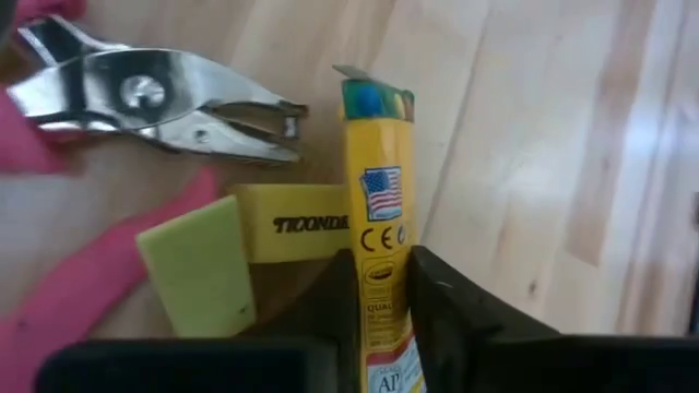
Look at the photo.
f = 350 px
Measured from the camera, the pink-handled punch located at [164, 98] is 8.1 cm away.
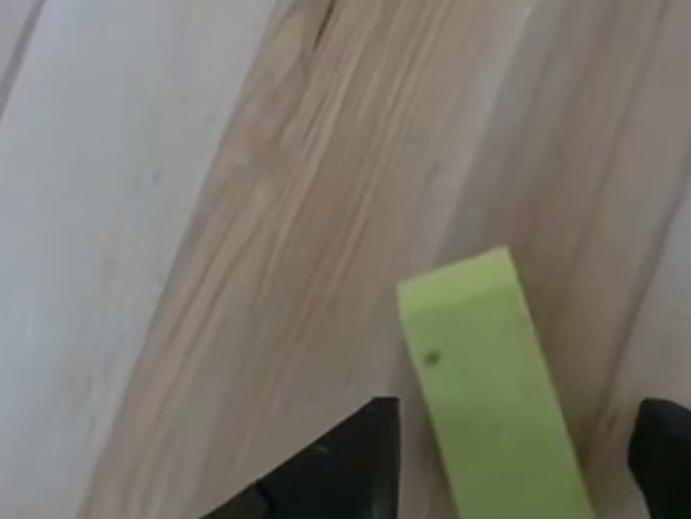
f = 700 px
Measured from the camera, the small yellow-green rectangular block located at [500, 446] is 9.6 cm away.
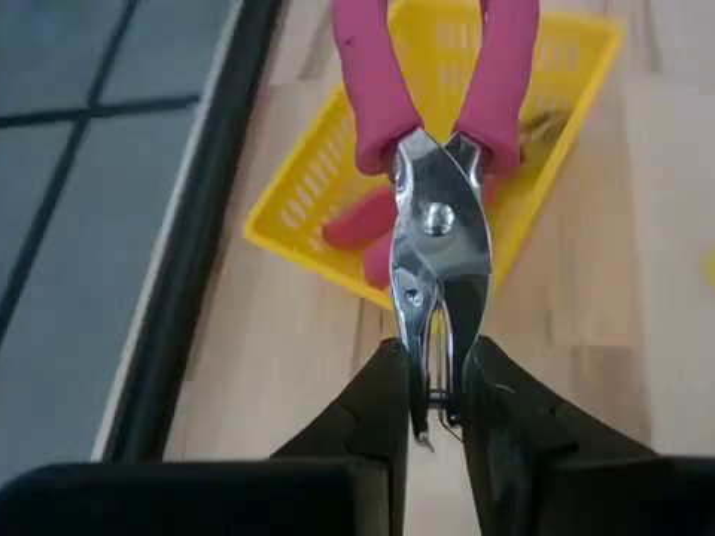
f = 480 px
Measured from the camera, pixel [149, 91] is 185.5 cm away.
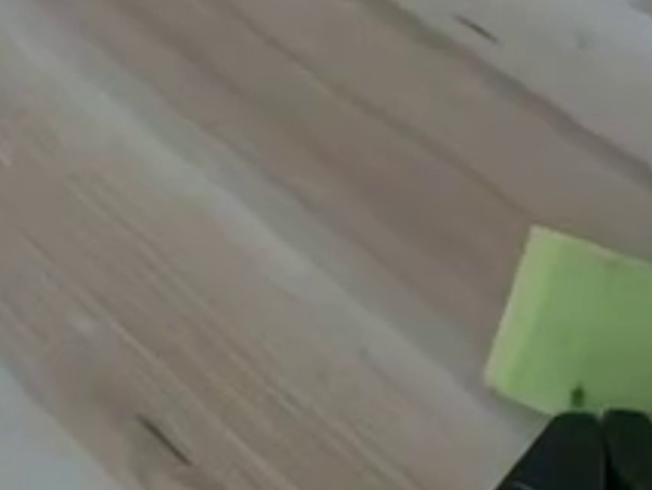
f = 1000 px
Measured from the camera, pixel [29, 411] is 15.9 cm away.
